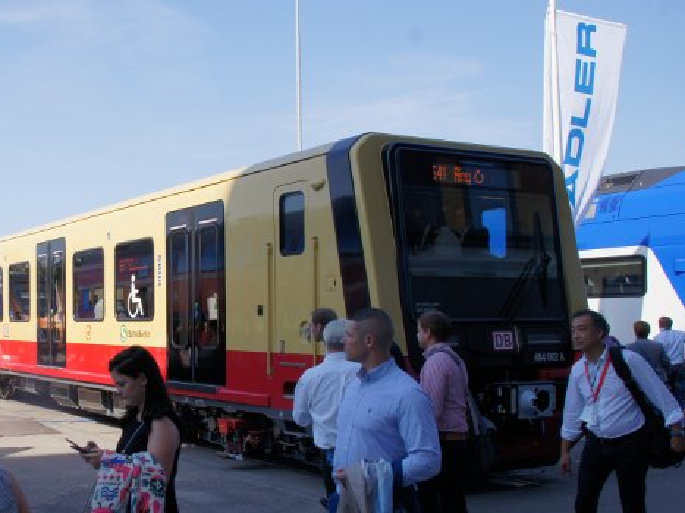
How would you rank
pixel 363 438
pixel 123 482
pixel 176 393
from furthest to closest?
pixel 176 393 → pixel 363 438 → pixel 123 482

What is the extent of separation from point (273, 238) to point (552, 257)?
110 inches

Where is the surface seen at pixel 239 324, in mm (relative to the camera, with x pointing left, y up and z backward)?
(1084, -720, -9759)

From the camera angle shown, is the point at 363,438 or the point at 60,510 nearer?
the point at 363,438

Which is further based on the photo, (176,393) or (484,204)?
(176,393)

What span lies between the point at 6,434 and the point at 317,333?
7.50 m

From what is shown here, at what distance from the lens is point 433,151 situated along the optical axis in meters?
8.76

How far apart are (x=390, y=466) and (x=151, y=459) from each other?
3.33ft

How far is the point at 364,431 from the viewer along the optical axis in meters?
4.06

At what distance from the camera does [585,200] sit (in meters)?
13.9

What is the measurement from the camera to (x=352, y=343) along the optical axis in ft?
13.8

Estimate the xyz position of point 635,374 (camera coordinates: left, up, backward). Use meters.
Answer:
(-1.75, -0.71, -5.63)

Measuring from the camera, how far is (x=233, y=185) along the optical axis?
32.7ft

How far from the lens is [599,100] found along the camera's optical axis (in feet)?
46.9

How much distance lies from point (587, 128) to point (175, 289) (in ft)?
22.7

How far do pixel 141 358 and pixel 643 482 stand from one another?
338 cm

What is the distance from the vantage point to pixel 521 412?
27.9 ft

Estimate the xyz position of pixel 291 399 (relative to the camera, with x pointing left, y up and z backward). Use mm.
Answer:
(497, -1383, -8956)

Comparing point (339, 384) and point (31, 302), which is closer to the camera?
point (339, 384)

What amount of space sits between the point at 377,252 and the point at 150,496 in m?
4.88

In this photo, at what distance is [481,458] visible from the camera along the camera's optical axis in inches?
259

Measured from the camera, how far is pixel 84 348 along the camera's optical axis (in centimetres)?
1325

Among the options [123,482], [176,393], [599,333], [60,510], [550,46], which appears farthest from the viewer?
[550,46]
